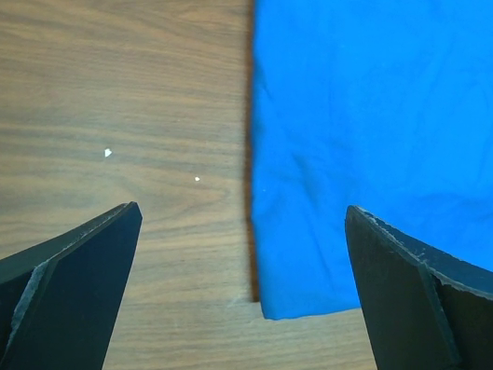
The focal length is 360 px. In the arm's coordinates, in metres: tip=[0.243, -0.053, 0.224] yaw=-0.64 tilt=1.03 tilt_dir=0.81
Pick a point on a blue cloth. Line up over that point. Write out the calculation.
Blue cloth: pixel (403, 104)
Where the gripper would land: (206, 215)
Offset right in the picture ≈ 0.190 m
Offset up in the picture ≈ 0.109 m
Picture right, in the arm's axes = (cos(yaw), sin(yaw)) = (cos(-0.64), sin(-0.64)) = (0.802, -0.597)
Picture up, in the arm's axes = (-sin(yaw), cos(yaw)) = (0.597, 0.802)
Move = offset right × picture right + offset up × picture up = 0.190 × (0.802, -0.597) + 0.109 × (0.597, 0.802) = (0.217, -0.026) m
New position = tip + move = (0.243, -0.053) + (0.217, -0.026) = (0.460, -0.079) m
Length of the move = √(0.217² + (-0.026)²) = 0.219 m
Lined up before moving (within 0.02 m)? 0.219 ≥ 0.02, so no
